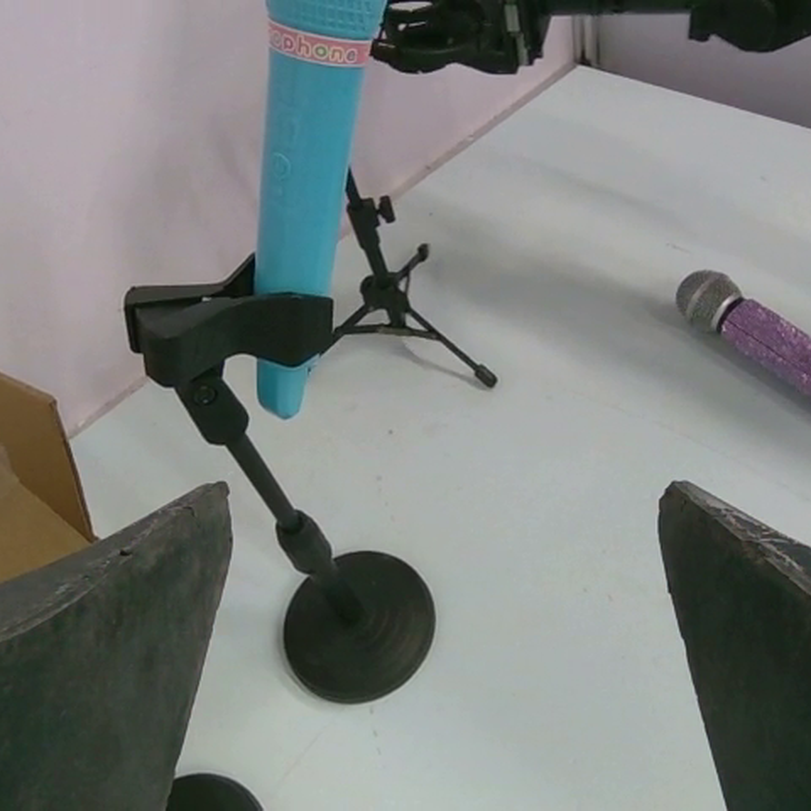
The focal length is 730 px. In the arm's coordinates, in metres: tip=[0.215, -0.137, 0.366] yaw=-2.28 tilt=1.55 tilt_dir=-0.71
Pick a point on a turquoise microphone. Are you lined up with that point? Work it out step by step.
Turquoise microphone: at (323, 66)
Where the gripper would land if it went straight down: below the image
Error right in the image ≈ -0.040 m
Error up in the image ≈ 0.170 m
Image right, in the arm's axes = (cos(yaw), sin(yaw)) = (cos(-2.28), sin(-2.28)) = (-0.651, -0.759)
Image up, in the arm's axes = (-sin(yaw), cos(yaw)) = (0.759, -0.651)
Move = error right × image right + error up × image up = -0.040 × (-0.651, -0.759) + 0.170 × (0.759, -0.651) = (0.155, -0.080) m
Target = tip + move = (0.215, -0.137) + (0.155, -0.080) = (0.370, -0.217) m
Length of the move = √(0.155² + (-0.080)²) = 0.174 m
Lined up (within 0.02 m)? 0.174 ≥ 0.02, so no
